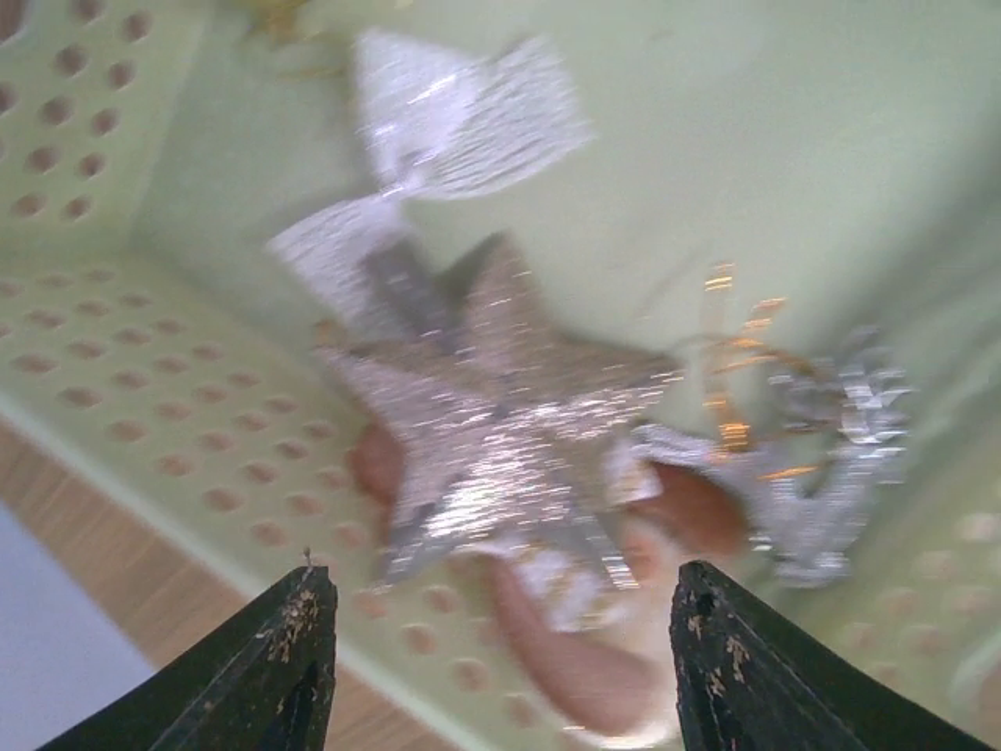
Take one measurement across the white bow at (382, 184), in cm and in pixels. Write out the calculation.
Actual span ≈ 9.4 cm
Edges: (297, 274), (509, 52)
Span in the image = sqrt((509 - 297)^2 + (274 - 52)^2) = 307 px
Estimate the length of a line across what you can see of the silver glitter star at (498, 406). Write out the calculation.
Actual span ≈ 8.5 cm
Edges: (497, 531), (501, 238)
Span in the image = sqrt((501 - 497)^2 + (531 - 238)^2) = 293 px
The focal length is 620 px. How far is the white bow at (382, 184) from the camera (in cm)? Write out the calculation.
Depth = focal length * actual span / span in the image = 620 * 9.4 / 307 = 19.0 cm
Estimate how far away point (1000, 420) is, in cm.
16.8
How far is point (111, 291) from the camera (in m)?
0.193
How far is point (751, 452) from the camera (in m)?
0.185
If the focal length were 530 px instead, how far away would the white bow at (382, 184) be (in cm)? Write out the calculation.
Depth = focal length * actual span / span in the image = 530 * 9.4 / 307 = 16.2 cm
